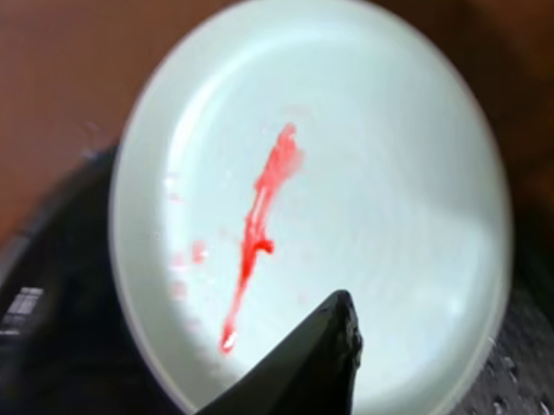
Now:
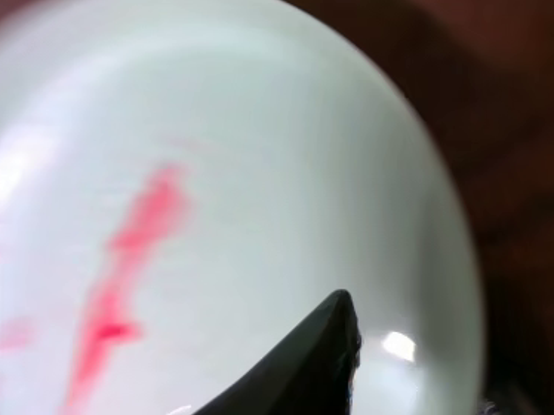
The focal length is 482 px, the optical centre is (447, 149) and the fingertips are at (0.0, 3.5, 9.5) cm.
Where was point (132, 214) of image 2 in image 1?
[268, 164]
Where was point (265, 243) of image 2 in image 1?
[358, 184]
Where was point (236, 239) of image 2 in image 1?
[336, 183]
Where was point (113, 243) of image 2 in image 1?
[258, 184]
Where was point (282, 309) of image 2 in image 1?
[372, 229]
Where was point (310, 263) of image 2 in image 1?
[390, 195]
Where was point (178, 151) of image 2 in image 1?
[293, 117]
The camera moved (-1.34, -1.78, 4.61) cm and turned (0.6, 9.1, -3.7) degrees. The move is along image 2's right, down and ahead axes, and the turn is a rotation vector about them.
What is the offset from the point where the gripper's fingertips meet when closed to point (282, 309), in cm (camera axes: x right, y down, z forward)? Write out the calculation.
Same point in image 1: (372, 229)
Lens distortion: small
With the camera's turn undone = (372, 229) rotated by (-0.6, -9.1, 3.7) degrees = (285, 230)
Shift in y = 230 − 309 = -79 px
Pixels from centre = 230 − 149 = 81 px
Depth = (focal length × move down − pixels from centre × move ahead) / shift = (482 × (-1.78) − 81 × 4.61) / (-79) = (-857.96 − 373.41) / (-79) = -1231.37 / (-79) = 15.6 cm
Right of the camera = (x − centre x) × depth / focal length = (282 − 447) × 15.6 / 482 = -5.3 cm
Down from the camera = (y − centre y) × depth / focal length = (309 − 149) × 15.6 / 482 = 5.2 cm
Offset = (right, down, depth) − fingertips = (-5.3, 5.2, 15.6) − (0.0, 3.5, 9.5) = (-5.3, 1.7, 6.1) cm
Between the fingers? no
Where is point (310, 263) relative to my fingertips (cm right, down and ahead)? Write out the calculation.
Same point in image 1: (390, 195)
Lens distortion: small
With the camera's turn undone = (390, 195) rotated by (-0.6, -9.1, 3.7) degrees = (307, 195)
Shift in y = 195 − 263 = -68 px
Pixels from centre = 195 − 149 = 46 px
Depth = (focal length × move down − pixels from centre × move ahead) / shift = (482 × (-1.78) − 46 × 4.61) / (-68) = (-857.96 − 212.06) / (-68) = -1070.02 / (-68) = 15.7 cm
Right of the camera = (x − centre x) × depth / focal length = (310 − 447) × 15.7 / 482 = -4.5 cm
Down from the camera = (y − centre y) × depth / focal length = (263 − 149) × 15.7 / 482 = 3.7 cm
Offset = (right, down, depth) − fingertips = (-4.5, 3.7, 15.7) − (0.0, 3.5, 9.5) = (-4.5, 0.2, 6.2) cm
Between the fingers? no
